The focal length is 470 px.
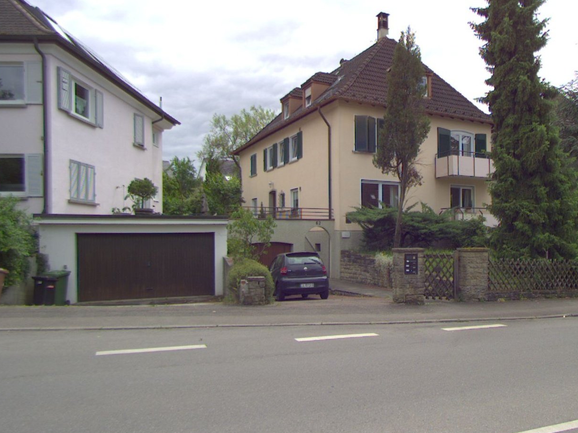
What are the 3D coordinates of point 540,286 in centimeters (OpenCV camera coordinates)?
(709, 190, 1229)

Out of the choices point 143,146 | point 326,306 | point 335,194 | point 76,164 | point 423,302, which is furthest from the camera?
point 143,146

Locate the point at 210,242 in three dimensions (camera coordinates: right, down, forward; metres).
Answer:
(-2.65, 0.87, 16.66)

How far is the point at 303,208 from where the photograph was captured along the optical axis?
2397 cm

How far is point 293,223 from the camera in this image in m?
20.4

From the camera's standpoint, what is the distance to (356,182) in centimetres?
2110

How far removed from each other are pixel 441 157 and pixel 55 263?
16.5m

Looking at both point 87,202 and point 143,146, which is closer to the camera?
point 87,202

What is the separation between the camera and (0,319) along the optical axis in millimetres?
9236

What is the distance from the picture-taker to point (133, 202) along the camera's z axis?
19979 mm

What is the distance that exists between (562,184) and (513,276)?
3.28 m

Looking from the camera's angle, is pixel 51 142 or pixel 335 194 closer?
pixel 51 142

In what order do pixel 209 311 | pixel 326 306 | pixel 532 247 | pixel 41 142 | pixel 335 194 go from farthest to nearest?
pixel 335 194
pixel 41 142
pixel 532 247
pixel 326 306
pixel 209 311

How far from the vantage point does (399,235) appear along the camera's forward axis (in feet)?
67.2

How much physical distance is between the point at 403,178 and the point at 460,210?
5.24 m

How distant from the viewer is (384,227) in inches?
798

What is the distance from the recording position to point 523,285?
12203 millimetres

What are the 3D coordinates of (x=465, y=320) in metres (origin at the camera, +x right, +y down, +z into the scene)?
(3.57, 2.04, 9.03)

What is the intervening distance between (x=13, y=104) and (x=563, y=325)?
54.9ft

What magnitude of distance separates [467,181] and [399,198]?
7.73m

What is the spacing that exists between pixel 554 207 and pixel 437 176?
9610 mm

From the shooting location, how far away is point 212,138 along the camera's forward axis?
54233 millimetres

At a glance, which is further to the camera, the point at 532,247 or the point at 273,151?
the point at 273,151
